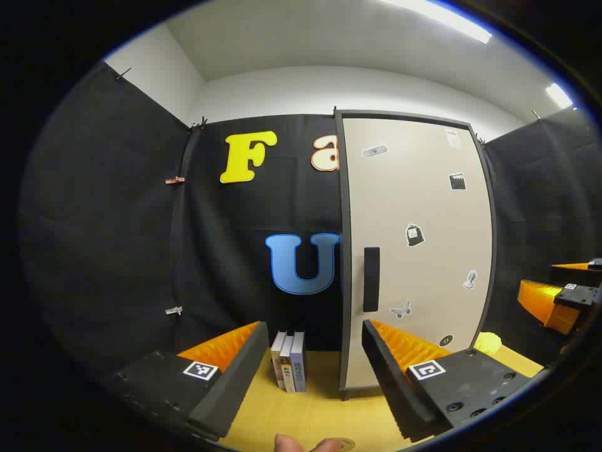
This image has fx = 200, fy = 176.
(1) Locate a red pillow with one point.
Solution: I don't see the red pillow anywhere in the frame.
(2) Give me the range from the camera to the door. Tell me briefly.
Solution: It's about 34.8 cm away.
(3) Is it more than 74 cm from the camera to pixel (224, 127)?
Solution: Yes
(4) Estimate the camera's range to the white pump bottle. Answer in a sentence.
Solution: I don't see the white pump bottle anywhere in the frame.
